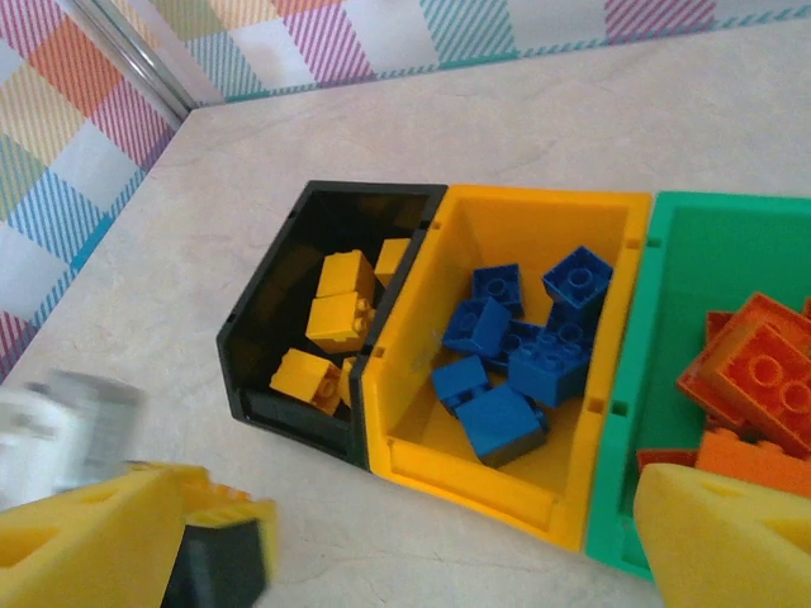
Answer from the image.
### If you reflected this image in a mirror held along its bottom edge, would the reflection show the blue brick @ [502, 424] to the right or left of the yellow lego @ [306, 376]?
right

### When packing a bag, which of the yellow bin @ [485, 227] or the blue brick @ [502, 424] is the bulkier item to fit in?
the yellow bin

